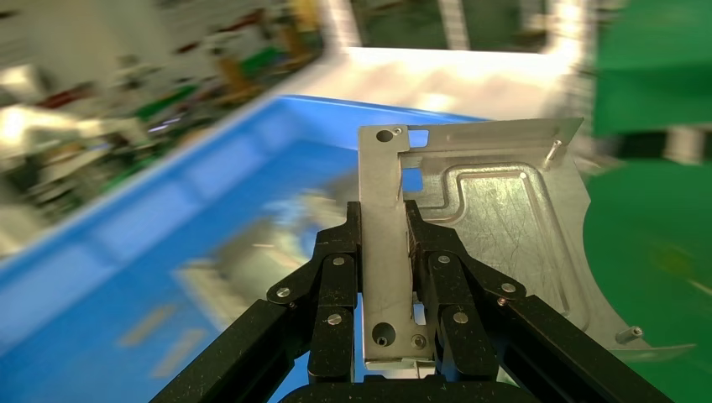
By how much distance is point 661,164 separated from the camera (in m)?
0.724

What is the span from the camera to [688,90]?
3.019 feet

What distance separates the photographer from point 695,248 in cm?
55.8

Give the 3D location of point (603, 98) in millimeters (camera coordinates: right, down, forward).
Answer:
(692, -302, 1017)

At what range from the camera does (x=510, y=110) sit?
470 millimetres

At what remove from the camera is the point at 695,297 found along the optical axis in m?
0.499

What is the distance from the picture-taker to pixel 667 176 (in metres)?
0.693

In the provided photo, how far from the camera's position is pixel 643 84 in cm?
95.9

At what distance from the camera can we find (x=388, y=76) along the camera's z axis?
0.625 meters

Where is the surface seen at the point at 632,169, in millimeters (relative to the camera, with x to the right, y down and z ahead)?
(562, -75, 738)

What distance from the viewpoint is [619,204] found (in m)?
0.673

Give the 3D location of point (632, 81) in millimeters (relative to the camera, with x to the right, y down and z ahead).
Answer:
(737, -334, 966)
